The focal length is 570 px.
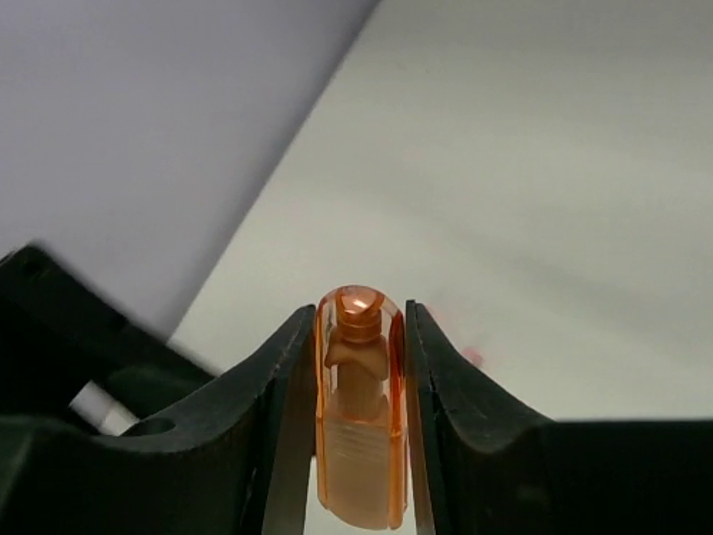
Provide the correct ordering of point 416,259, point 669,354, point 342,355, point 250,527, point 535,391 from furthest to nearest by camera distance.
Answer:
1. point 416,259
2. point 535,391
3. point 669,354
4. point 342,355
5. point 250,527

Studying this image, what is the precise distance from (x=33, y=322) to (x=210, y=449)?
0.156 meters

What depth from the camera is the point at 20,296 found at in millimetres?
188

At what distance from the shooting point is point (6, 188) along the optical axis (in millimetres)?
627

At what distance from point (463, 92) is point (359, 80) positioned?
18.7cm

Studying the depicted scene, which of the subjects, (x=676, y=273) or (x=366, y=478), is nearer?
(x=366, y=478)

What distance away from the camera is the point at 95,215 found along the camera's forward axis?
0.692 m

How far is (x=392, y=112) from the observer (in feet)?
2.208

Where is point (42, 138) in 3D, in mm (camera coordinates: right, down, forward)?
(-348, -143, 631)

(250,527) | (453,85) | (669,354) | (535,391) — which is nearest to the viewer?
(250,527)

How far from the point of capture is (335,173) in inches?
27.12

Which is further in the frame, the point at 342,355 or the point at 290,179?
the point at 290,179

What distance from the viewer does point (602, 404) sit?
15.27 inches

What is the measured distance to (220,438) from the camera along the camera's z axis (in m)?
0.067

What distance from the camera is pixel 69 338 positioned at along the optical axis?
18.8 centimetres

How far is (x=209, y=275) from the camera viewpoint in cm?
81.1

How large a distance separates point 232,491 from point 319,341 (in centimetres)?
7.3

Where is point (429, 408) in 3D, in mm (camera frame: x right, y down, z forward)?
(11, 21, 85)

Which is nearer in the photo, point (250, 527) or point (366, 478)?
point (250, 527)

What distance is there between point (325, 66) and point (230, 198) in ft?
0.768

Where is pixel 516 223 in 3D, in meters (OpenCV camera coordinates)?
(0.142, -0.039, 0.494)

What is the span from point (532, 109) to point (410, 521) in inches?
15.18

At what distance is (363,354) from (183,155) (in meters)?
0.655
